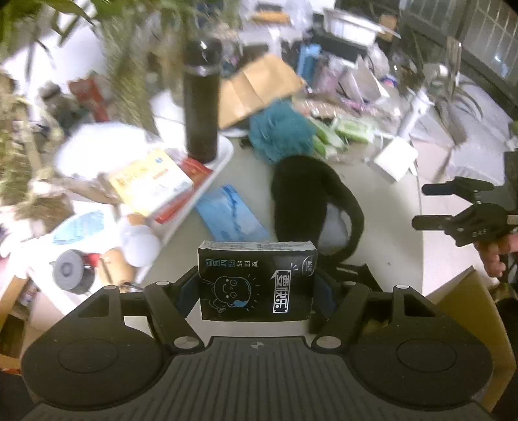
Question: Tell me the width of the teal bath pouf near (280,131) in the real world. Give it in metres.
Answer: It measures about 0.132 metres.

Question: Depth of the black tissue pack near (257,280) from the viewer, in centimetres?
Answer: Somewhere near 12.1 centimetres.

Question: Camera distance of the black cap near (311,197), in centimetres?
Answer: It's 36.5 centimetres away.

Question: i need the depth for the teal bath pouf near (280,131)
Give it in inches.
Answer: Close to 16.7 inches.

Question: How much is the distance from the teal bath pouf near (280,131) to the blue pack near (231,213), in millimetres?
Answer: About 177 millimetres apart.

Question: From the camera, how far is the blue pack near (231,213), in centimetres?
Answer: 38.5 centimetres, roughly.

